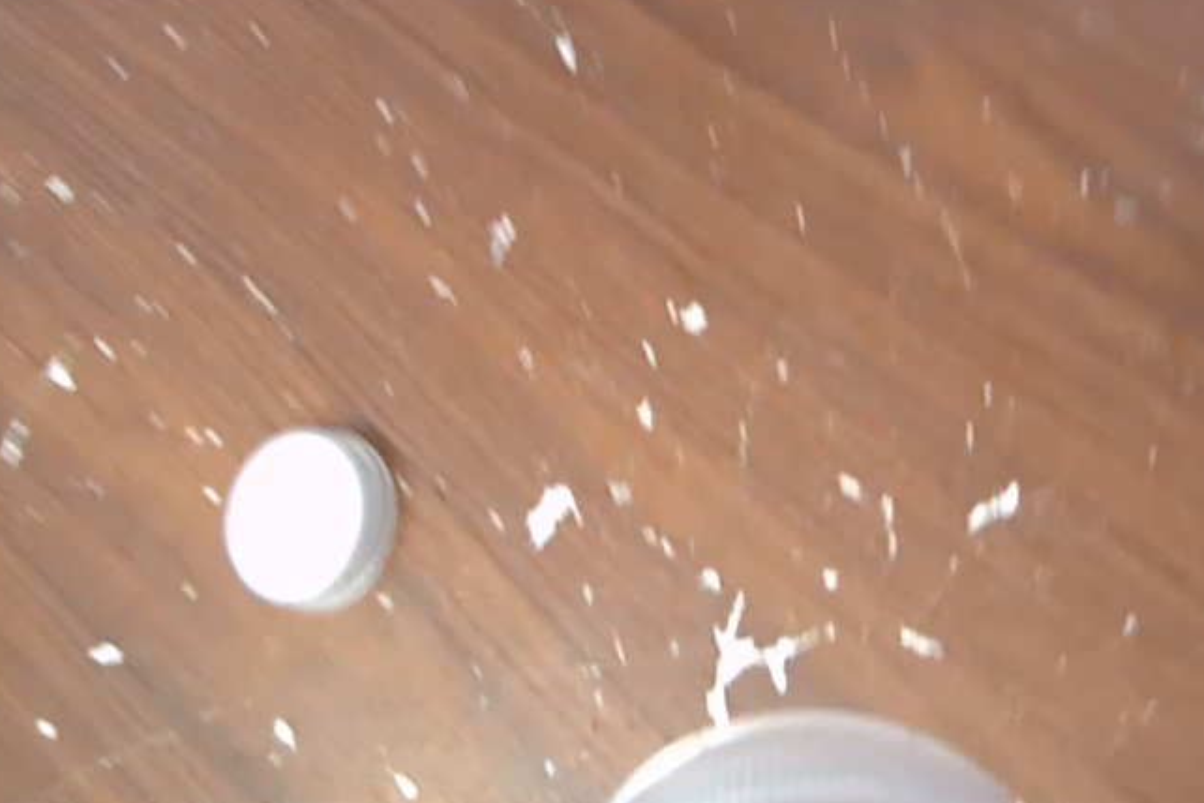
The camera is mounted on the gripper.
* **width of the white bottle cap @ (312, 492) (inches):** 1.8
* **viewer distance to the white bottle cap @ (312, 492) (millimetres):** 318
